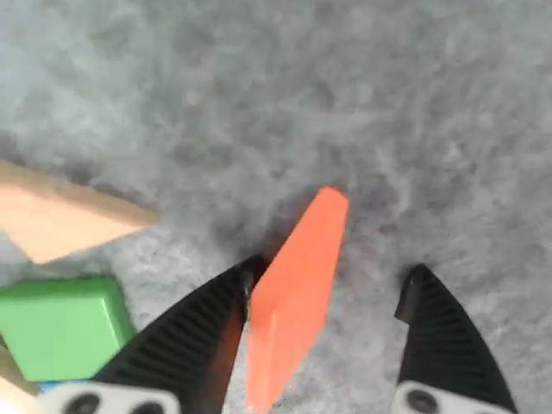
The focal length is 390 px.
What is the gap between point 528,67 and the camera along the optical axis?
84mm

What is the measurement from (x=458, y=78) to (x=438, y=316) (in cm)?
5.6

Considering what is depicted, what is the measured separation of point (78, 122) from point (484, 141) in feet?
0.318

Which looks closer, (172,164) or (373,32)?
(373,32)

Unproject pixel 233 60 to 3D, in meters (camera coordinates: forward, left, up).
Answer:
(0.086, 0.008, 0.031)

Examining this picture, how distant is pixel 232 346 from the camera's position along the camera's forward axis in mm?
105

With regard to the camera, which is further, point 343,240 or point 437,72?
point 343,240

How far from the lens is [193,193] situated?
106mm

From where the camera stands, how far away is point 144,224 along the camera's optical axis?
106 mm

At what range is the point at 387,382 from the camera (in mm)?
143

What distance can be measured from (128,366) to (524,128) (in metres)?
0.103

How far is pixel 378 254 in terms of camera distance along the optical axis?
0.374ft

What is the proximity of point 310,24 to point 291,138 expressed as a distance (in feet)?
0.083

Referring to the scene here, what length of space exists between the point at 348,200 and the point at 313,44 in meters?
0.042

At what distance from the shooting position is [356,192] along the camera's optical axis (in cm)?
10.4

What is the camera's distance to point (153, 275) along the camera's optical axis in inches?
4.76

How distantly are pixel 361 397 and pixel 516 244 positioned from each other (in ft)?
0.262

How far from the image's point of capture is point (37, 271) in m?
0.121

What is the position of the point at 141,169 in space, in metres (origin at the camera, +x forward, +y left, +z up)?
(0.103, 0.034, 0.009)

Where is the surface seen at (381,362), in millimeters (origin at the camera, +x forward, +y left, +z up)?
(138, -38, -56)

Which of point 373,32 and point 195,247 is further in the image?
point 195,247
